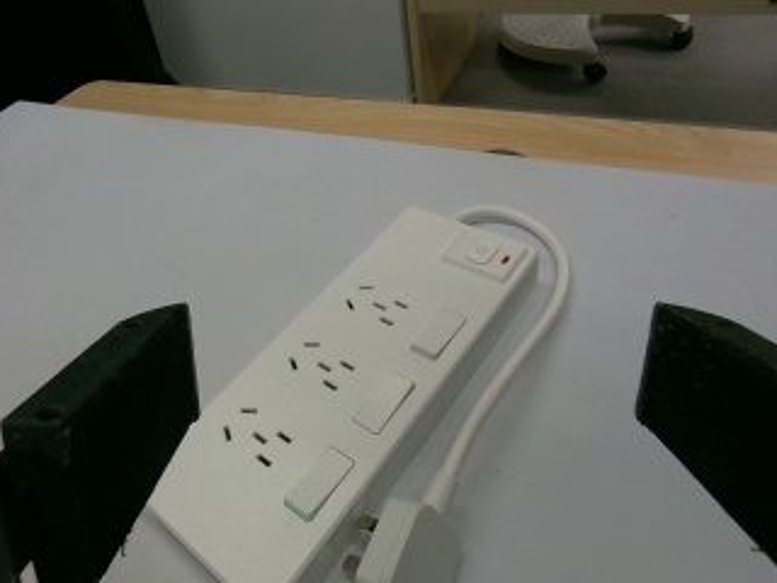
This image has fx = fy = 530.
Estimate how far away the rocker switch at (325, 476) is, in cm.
20.3
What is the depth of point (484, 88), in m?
1.716
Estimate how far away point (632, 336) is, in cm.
26.3
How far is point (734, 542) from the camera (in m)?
0.195
